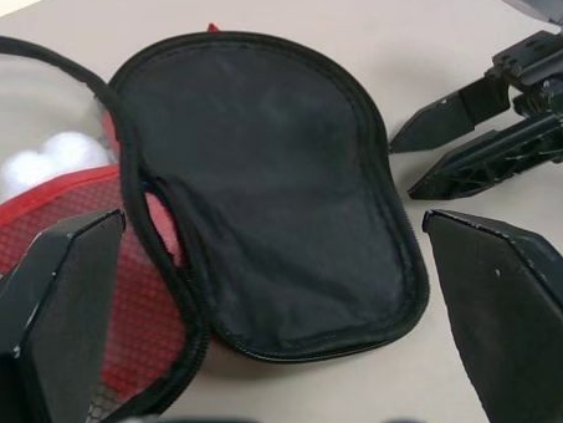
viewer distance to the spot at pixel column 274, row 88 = 34.1 cm
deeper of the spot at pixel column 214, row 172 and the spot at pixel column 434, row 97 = The spot at pixel column 434, row 97
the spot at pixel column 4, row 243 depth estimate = 21.4 cm
